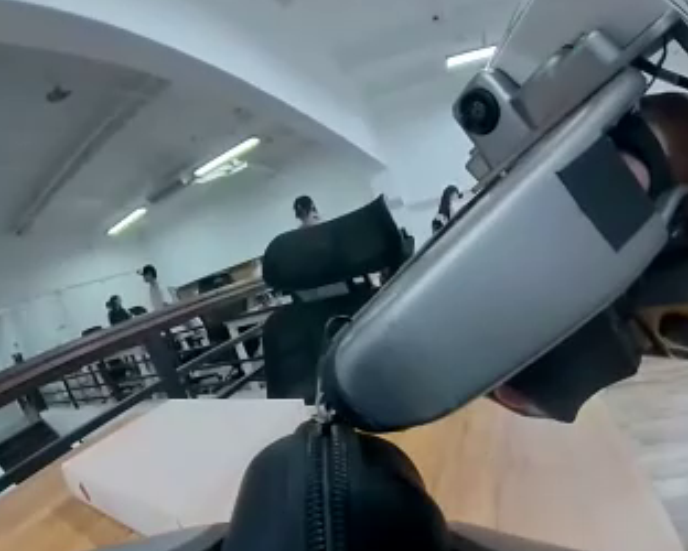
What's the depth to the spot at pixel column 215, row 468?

290 millimeters.

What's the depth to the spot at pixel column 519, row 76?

115 millimeters.

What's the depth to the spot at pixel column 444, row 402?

54 millimeters.

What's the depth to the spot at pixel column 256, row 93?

2043 millimeters.

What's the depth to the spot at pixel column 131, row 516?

261 millimeters.

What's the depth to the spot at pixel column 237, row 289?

1447 millimeters.

